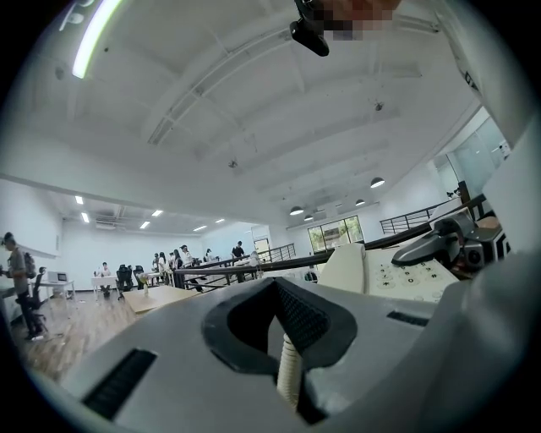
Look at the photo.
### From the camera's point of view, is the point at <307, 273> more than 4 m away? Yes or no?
Yes

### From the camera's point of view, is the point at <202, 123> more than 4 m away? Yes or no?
No

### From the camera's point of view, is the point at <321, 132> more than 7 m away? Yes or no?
No

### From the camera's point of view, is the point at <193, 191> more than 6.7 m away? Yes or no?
No

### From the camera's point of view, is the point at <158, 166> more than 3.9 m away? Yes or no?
No

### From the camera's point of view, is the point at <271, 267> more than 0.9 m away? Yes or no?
Yes

